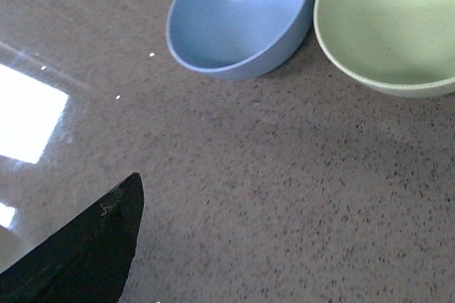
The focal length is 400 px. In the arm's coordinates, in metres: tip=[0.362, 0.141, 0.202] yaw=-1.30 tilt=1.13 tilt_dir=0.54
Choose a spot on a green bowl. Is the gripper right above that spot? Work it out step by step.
Green bowl: pixel (429, 1)
Going straight down, the gripper lands at: (415, 267)
Error right in the picture ≈ 0.043 m
Error up in the picture ≈ 0.175 m
Picture right, in the arm's axes = (cos(yaw), sin(yaw)) = (cos(-1.30), sin(-1.30)) = (0.267, -0.964)
Picture up, in the arm's axes = (-sin(yaw), cos(yaw)) = (0.964, 0.267)
Move = error right * picture right + error up * picture up = 0.043 * (0.267, -0.964) + 0.175 * (0.964, 0.267) = (0.180, 0.005) m
Target = tip + move = (0.362, 0.141) + (0.180, 0.005) = (0.542, 0.146) m
Distance to move = sqrt(0.180^2 + 0.005^2) = 0.180 m
Lined up (within 0.02 m)? 0.180 >= 0.02, so no
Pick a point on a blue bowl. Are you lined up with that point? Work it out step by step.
Blue bowl: pixel (240, 12)
Going straight down, the gripper lands at: (415, 267)
Error right in the picture ≈ -0.116 m
Error up in the picture ≈ 0.225 m
Picture right, in the arm's axes = (cos(yaw), sin(yaw)) = (cos(-1.30), sin(-1.30)) = (0.267, -0.964)
Picture up, in the arm's axes = (-sin(yaw), cos(yaw)) = (0.964, 0.267)
Move = error right * picture right + error up * picture up = -0.116 * (0.267, -0.964) + 0.225 * (0.964, 0.267) = (0.186, 0.172) m
Target = tip + move = (0.362, 0.141) + (0.186, 0.172) = (0.548, 0.313) m
Distance to move = sqrt(0.186^2 + 0.172^2) = 0.253 m
Lined up (within 0.02 m)? 0.253 >= 0.02, so no
